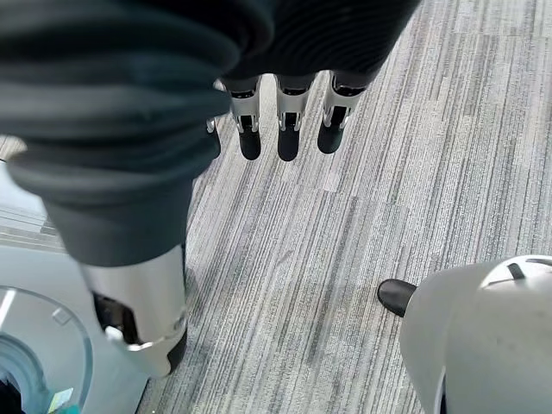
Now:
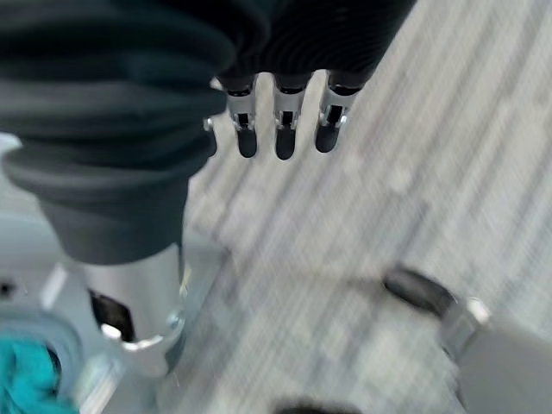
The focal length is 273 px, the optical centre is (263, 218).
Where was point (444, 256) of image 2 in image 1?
[375, 242]
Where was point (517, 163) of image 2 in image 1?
[422, 152]
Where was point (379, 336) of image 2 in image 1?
[331, 325]
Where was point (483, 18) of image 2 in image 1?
hidden
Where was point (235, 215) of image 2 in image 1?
[191, 235]
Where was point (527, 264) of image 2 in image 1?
[446, 237]
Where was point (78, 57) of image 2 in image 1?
on the gripper
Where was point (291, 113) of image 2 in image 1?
on the gripper
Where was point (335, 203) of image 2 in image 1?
[278, 210]
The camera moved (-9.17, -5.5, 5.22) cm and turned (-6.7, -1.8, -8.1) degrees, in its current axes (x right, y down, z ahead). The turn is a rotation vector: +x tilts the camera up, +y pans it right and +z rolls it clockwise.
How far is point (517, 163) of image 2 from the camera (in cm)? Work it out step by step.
Match in image 1: (422, 152)
Lens distortion: small
Without the rotation = (422, 152) rotated by (6.7, 1.8, 8.1) degrees = (449, 141)
Shift in x = 449 - 517 = -68 px
Pixels from centre = 449 - 263 = 186 px
Depth = (focal length * move right - pixels from centre * move ahead) / shift = (273 * (-9.17) - 186 * 5.22) / (-68) = (-2503.41 - 970.92) / (-68) = -3474.33 / (-68) = 51.1 cm
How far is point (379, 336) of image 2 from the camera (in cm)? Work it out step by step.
Match in image 1: (331, 325)
Lens distortion: small
Without the rotation = (331, 325) rotated by (6.7, 1.8, 8.1) degrees = (324, 299)
Shift in x = 324 - 379 = -55 px
Pixels from centre = 324 - 263 = 61 px
Depth = (focal length * move right - pixels from centre * move ahead) / shift = (273 * (-9.17) - 61 * 5.22) / (-55) = (-2503.41 - 318.42) / (-55) = -2821.83 / (-55) = 51.3 cm
